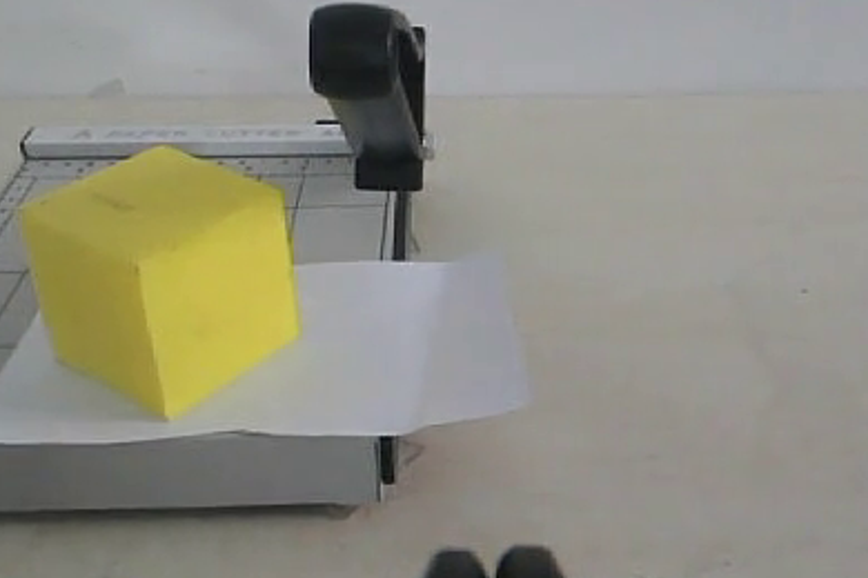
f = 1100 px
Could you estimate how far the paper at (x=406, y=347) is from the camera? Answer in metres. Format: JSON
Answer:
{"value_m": 0.398}
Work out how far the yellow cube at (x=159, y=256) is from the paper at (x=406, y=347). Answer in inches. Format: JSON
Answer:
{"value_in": 3.9}
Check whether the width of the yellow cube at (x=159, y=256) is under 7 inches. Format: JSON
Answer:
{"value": true}
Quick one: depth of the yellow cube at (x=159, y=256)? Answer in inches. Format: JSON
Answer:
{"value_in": 13.2}
